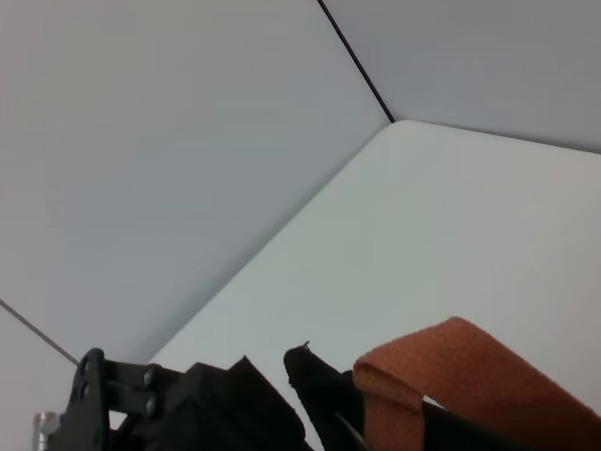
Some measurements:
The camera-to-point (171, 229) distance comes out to 0.677 m.
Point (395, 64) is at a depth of 0.667 m.
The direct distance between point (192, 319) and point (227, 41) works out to 0.272 m.
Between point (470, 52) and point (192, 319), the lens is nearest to point (470, 52).
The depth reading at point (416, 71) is 0.647 m.
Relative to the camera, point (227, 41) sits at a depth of 0.657 m.
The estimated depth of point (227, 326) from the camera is 0.642 m.
